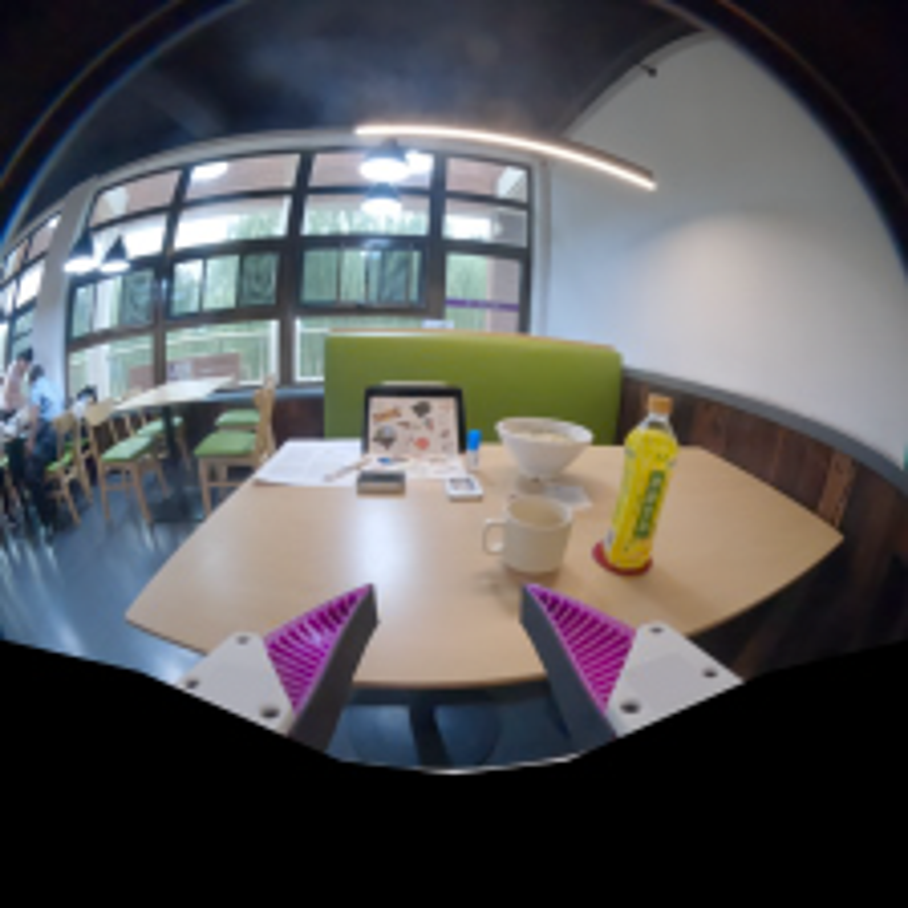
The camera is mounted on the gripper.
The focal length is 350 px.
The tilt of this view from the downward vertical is 72 deg.
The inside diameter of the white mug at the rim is 72 millimetres.
